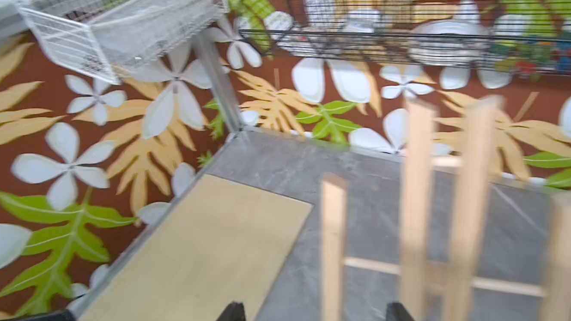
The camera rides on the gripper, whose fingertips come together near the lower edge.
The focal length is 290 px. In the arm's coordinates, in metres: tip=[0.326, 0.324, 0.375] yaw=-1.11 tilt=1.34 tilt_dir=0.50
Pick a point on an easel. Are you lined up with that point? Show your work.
Easel: at (449, 280)
Spot straight below the gripper: below the picture
Gap right in the picture ≈ 0.070 m
Gap up in the picture ≈ 0.053 m
Picture right, in the arm's axes = (cos(yaw), sin(yaw)) = (cos(-1.11), sin(-1.11)) = (0.445, -0.896)
Picture up, in the arm's axes = (-sin(yaw), cos(yaw)) = (0.896, 0.445)
Move = gap right × picture right + gap up × picture up = 0.070 × (0.445, -0.896) + 0.053 × (0.896, 0.445) = (0.079, -0.039) m
Target = tip + move = (0.326, 0.324) + (0.079, -0.039) = (0.405, 0.285) m
Distance to move = √(0.079² + (-0.039)²) = 0.088 m
Lined up (within 0.02 m)? 0.088 ≥ 0.02, so no
